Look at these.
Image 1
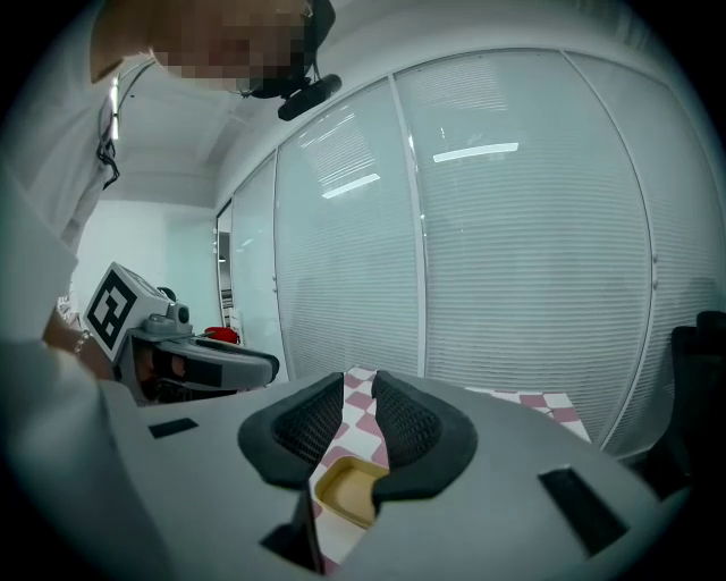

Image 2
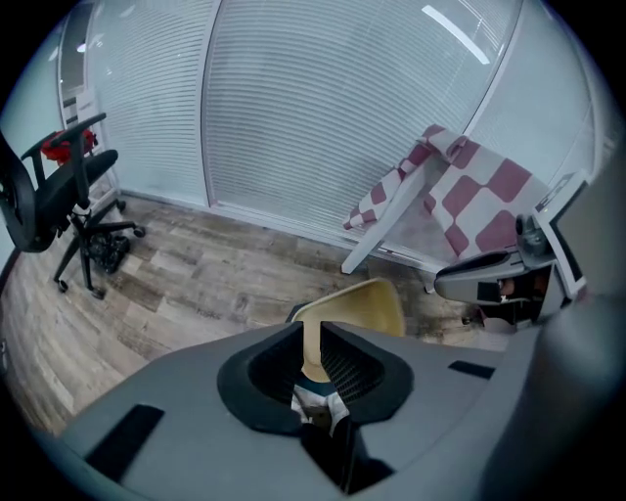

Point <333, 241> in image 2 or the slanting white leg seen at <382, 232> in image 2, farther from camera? Point <333, 241> in image 2
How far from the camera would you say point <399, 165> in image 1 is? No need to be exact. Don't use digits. Sixty-eight centimetres
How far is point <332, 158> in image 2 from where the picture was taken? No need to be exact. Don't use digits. Fifty-six centimetres
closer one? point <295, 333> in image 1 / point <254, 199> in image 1 Point <295, 333> in image 1
